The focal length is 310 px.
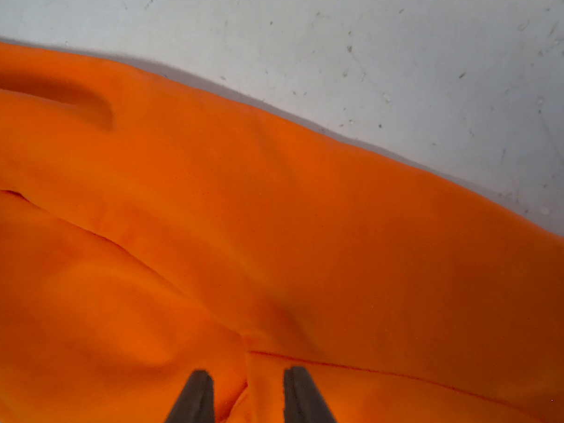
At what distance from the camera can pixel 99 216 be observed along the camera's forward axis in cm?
13.6

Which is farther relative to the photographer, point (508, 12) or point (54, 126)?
point (508, 12)

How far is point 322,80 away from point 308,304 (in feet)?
0.317

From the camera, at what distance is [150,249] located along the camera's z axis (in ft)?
0.450

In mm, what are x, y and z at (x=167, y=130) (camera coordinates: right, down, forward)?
(-50, -32, 129)

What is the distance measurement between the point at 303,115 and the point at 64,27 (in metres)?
0.129

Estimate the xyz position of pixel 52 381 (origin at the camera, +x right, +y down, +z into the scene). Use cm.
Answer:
(-10.6, 7.3, 13.4)

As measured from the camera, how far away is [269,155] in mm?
139

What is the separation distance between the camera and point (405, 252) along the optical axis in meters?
0.145

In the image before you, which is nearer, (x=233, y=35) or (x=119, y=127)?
(x=119, y=127)

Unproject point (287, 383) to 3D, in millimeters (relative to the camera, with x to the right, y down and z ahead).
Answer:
(1, 50, 99)

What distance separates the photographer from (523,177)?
15.6 centimetres

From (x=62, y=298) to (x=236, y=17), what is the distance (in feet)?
0.497

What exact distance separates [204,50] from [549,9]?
15.5 centimetres

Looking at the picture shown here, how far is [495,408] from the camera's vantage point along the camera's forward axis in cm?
14.2

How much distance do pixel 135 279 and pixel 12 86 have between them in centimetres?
11.0

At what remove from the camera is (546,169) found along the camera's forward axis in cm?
15.6

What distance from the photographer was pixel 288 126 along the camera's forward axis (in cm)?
14.1

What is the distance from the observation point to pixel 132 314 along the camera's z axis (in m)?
0.142

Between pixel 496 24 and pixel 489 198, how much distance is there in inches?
2.86
